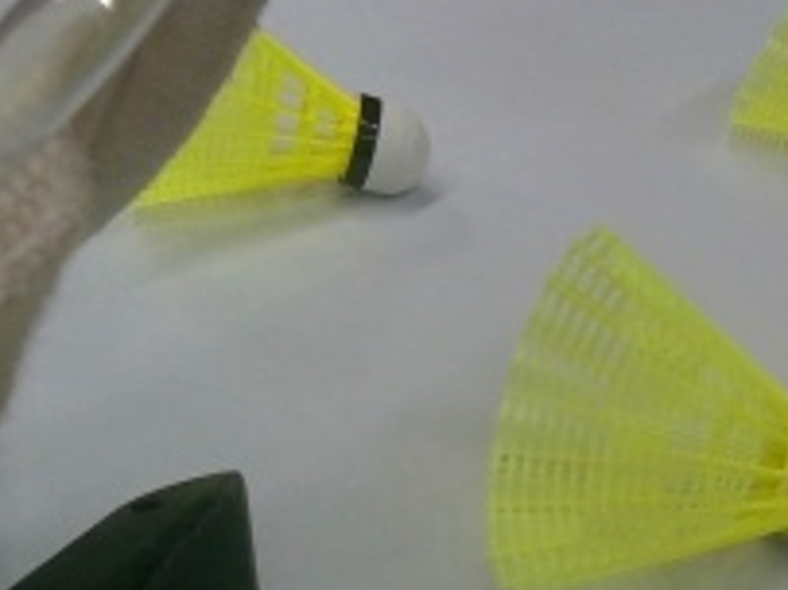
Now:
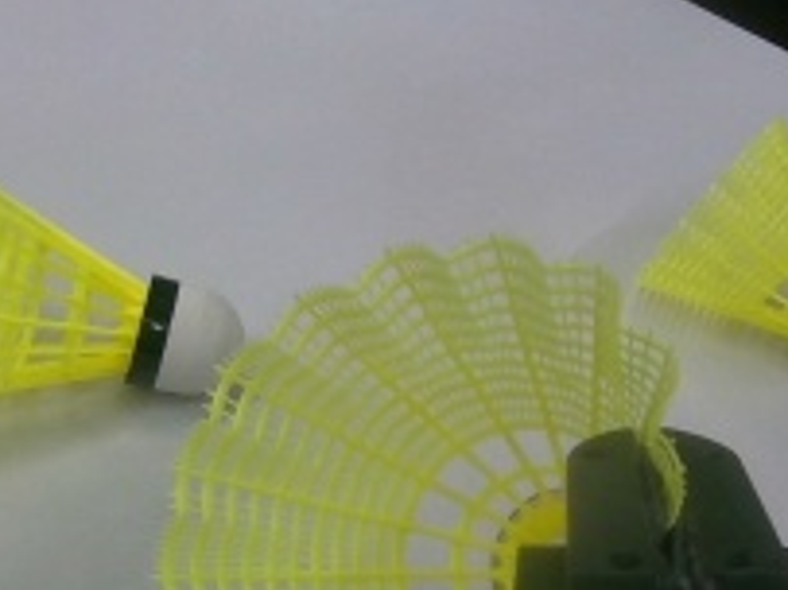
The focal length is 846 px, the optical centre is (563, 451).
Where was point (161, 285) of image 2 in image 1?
[368, 102]
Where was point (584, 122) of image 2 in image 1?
[656, 26]
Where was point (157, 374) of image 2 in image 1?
[366, 175]
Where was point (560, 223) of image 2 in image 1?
[653, 91]
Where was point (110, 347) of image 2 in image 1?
[335, 142]
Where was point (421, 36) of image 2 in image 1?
out of view
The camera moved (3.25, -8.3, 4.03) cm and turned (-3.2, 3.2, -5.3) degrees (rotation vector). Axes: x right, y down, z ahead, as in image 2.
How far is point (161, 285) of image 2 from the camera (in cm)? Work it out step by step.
Match in image 1: (368, 102)
Lens distortion: small
With the camera's turn undone = (368, 102) rotated by (3.2, -3.2, 5.3) degrees = (349, 20)
Disparity in y = 20 - 285 = -265 px
Pixels from centre = 20 - 451 = -431 px
Depth = (focal length * move down - pixels from centre * move ahead) / disparity = (846 * (-8.3) - (-431) * 4.03) / (-265) = (-7021.8 - (-1736.93)) / (-265) = -5284.87 / (-265) = 19.9 cm
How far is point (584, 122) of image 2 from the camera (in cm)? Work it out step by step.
Match in image 1: (656, 26)
Lens distortion: small
With the camera's turn undone = (656, 26) rotated by (3.2, -3.2, 5.3) degrees = (652, -24)
Disparity in y = -24 - 122 = -146 px
Pixels from centre = -24 - 451 = -475 px
Depth = (focal length * move down - pixels from centre * move ahead) / disparity = (846 * (-8.3) - (-475) * 4.03) / (-146) = (-7021.8 - (-1914.25)) / (-146) = -5107.55 / (-146) = 35.0 cm
